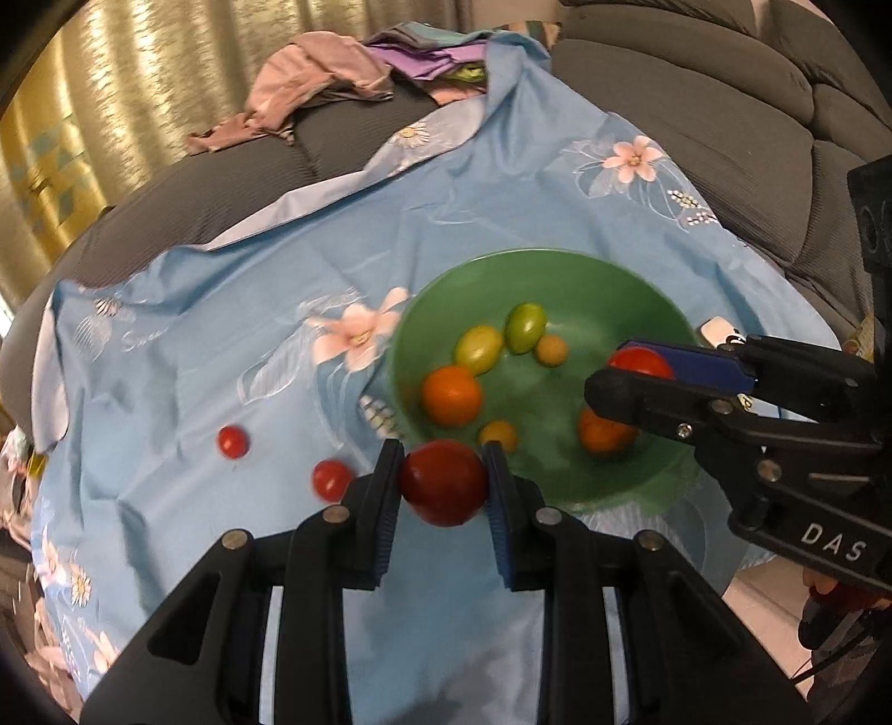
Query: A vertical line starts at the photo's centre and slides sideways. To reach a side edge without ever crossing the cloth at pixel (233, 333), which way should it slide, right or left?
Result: Right.
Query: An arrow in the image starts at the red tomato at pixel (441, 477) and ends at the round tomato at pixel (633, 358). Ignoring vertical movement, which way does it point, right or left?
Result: Right.
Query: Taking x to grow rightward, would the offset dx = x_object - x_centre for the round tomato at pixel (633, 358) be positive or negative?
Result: Positive.
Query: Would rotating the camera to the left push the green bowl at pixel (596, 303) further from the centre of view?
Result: Yes.
